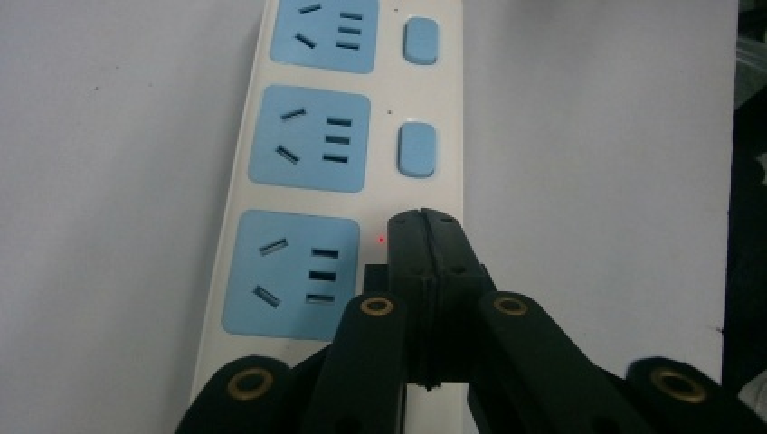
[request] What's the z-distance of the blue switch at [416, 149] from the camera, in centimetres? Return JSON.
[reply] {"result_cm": 12.3}
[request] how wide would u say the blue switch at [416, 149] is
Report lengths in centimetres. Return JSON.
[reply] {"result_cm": 1.2}
